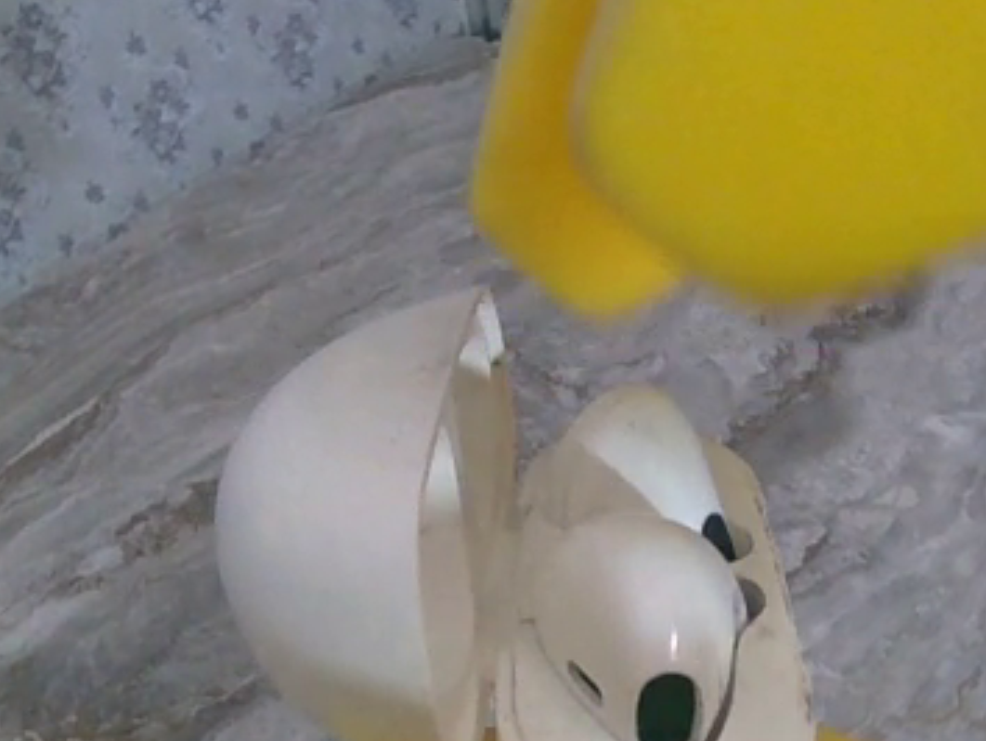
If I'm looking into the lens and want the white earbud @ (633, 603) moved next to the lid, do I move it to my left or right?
Right.
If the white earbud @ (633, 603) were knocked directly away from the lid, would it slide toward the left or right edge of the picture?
Right.
